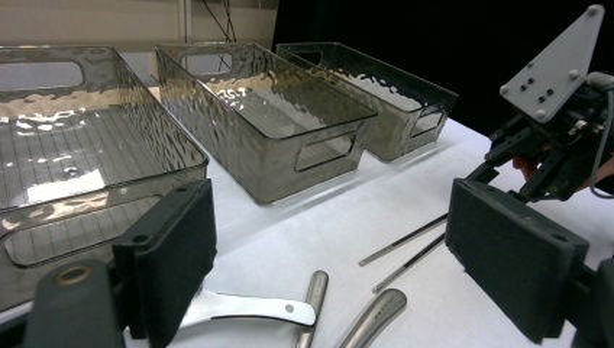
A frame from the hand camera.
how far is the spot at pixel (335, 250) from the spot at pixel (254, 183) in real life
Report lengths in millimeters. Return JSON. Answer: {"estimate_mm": 98}
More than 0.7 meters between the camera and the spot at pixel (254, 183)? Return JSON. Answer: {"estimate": false}
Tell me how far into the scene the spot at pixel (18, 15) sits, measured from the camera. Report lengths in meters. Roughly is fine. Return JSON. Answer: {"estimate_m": 0.71}
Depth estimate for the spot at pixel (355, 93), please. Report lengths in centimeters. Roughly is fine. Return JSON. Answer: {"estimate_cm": 42}
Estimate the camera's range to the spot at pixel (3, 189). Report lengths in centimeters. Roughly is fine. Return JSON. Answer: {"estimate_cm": 26}
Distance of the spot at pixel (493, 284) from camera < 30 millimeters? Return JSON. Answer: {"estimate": false}
